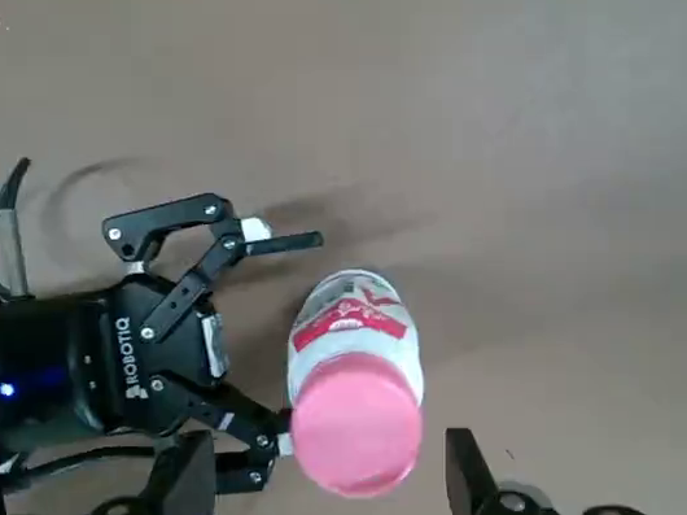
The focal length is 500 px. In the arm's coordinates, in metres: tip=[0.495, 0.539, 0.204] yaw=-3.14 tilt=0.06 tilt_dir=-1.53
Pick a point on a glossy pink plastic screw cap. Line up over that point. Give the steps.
Glossy pink plastic screw cap: at (359, 426)
Going straight down, the gripper lands at: (333, 441)
Gap right in the image ≈ 0.009 m
Gap up in the image ≈ 0.009 m
Image right, in the arm's axes = (cos(yaw), sin(yaw)) = (cos(-3.14), sin(-3.14)) = (-1.000, -0.002)
Image up, in the arm's axes = (-sin(yaw), cos(yaw)) = (0.002, -1.000)
Move = gap right * image right + gap up * image up = 0.009 * (-1.000, -0.002) + 0.009 * (0.002, -1.000) = (-0.009, -0.009) m
New position = tip + move = (0.495, 0.539) + (-0.009, -0.009) = (0.486, 0.530) m
Distance to move = sqrt((-0.009)^2 + (-0.009)^2) = 0.013 m
Lined up before moving (within 0.02 m)? 0.013 < 0.02, so yes
